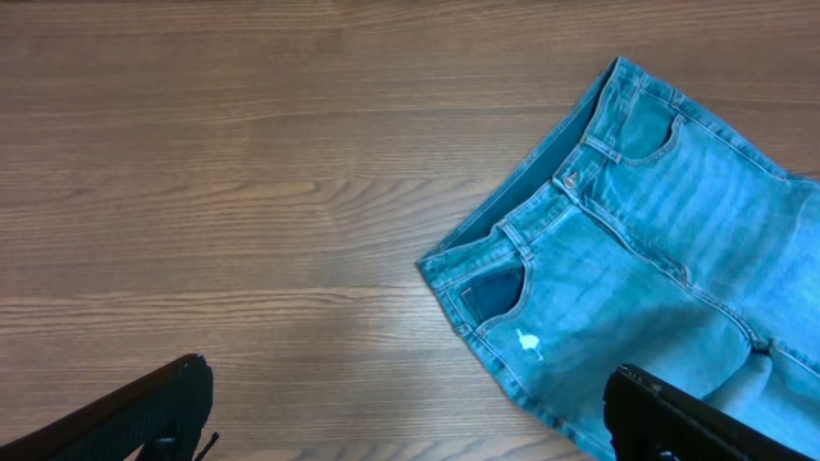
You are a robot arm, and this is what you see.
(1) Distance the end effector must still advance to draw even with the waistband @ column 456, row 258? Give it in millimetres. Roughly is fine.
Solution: 327
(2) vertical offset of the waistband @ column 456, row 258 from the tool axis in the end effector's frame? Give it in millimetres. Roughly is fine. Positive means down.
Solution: +155
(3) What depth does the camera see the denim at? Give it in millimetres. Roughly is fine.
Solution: 455
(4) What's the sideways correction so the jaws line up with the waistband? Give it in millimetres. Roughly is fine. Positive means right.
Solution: +50
